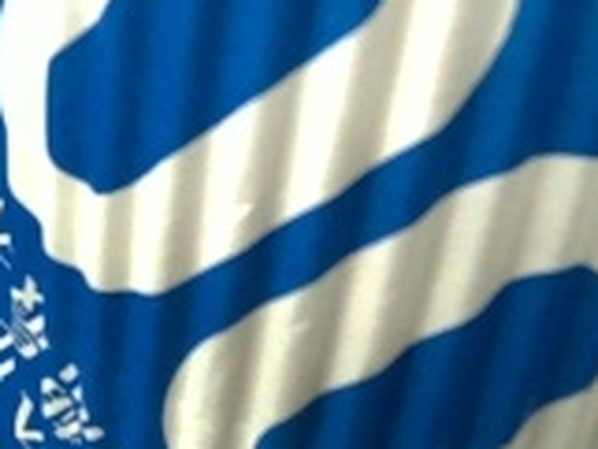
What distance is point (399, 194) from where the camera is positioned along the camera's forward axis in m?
0.047

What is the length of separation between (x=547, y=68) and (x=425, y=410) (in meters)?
0.022

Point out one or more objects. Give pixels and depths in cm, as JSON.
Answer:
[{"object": "cup", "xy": [410, 243], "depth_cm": 4.8}]

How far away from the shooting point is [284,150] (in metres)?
0.047

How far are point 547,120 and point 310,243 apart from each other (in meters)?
0.015

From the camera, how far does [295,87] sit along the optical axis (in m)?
0.046

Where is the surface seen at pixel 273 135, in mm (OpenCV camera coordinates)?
(-2, -5, 47)

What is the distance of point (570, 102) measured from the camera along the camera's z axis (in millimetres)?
47

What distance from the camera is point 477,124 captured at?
47mm

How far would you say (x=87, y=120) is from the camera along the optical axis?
1.95 inches

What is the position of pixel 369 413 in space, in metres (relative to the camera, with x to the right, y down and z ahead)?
(0.004, 0.012, 0.052)

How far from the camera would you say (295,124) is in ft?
0.154

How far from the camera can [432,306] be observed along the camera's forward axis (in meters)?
0.050
